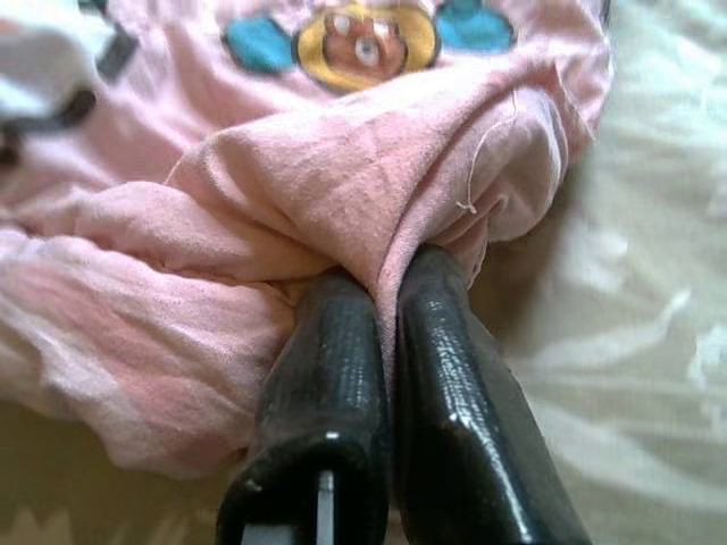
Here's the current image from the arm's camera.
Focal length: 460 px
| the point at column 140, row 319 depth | 9 cm. |
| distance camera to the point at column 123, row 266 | 11 cm. |
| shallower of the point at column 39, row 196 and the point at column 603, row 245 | The point at column 39, row 196. |
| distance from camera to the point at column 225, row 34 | 23 cm. |
